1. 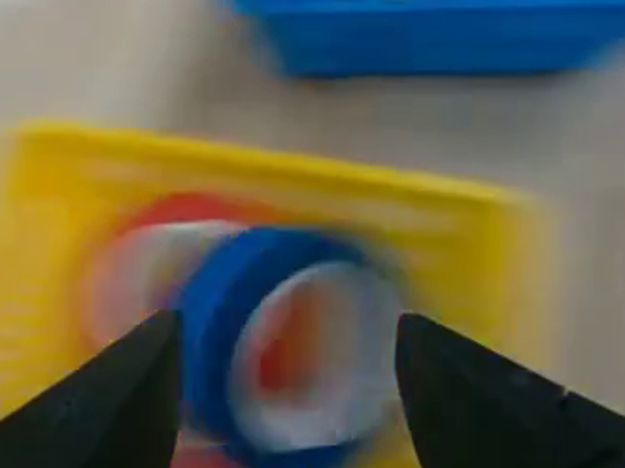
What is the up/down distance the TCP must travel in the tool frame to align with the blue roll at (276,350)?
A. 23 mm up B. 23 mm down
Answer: B.
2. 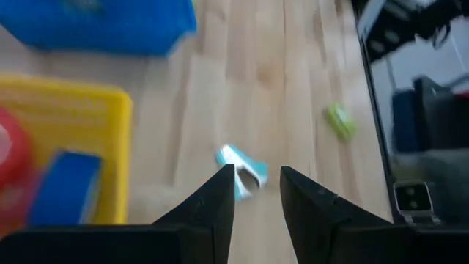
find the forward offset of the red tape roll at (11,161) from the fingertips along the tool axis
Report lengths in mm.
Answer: 25 mm.
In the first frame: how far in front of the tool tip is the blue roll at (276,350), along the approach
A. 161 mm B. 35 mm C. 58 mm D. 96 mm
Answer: B.
